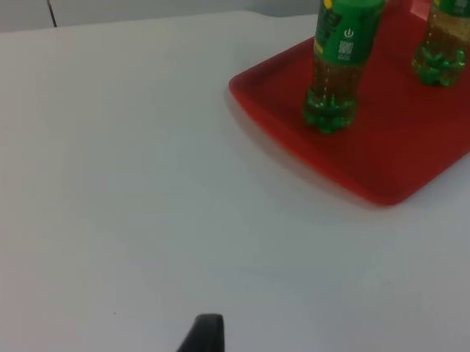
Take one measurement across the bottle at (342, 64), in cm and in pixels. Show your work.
Actual size ~ 5.0 cm
Edges: (314, 59), (363, 68)
Size in pixels = sqrt((363 - 314)**2 + (68 - 59)**2) = 50 px
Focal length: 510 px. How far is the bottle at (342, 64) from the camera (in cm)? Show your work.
Distance = focal length * actual size / size in pixels = 510 * 5.0 / 50 = 51.0 cm
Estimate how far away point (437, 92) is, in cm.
63.0
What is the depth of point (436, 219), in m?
0.506
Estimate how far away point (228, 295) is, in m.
0.445
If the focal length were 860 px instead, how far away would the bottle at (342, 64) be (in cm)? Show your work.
Distance = focal length * actual size / size in pixels = 860 * 5.0 / 50 = 86.0 cm
